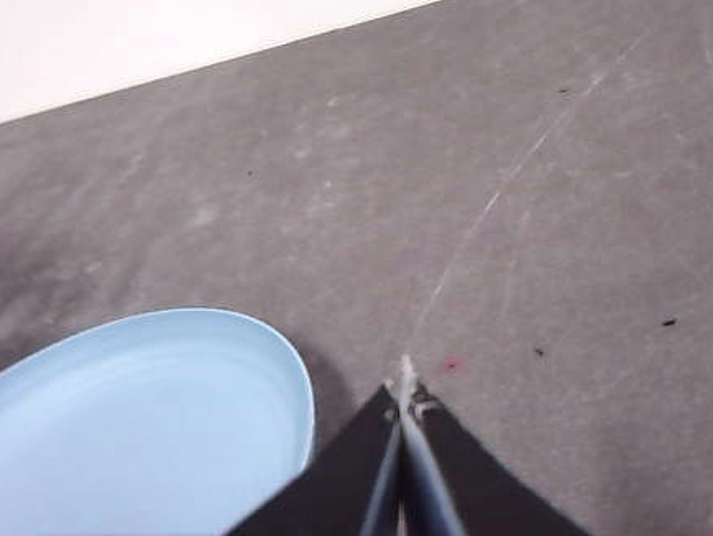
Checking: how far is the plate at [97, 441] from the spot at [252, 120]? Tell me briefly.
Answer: Around 342 mm.
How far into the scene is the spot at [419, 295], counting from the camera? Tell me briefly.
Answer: Estimated at 355 mm.
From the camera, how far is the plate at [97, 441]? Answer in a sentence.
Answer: I'd estimate 335 mm.
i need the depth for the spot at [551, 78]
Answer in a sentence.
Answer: The camera is 505 mm from the spot at [551, 78].
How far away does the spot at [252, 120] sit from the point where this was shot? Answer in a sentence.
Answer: The spot at [252, 120] sits about 613 mm away.
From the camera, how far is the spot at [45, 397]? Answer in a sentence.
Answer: Its depth is about 358 mm.
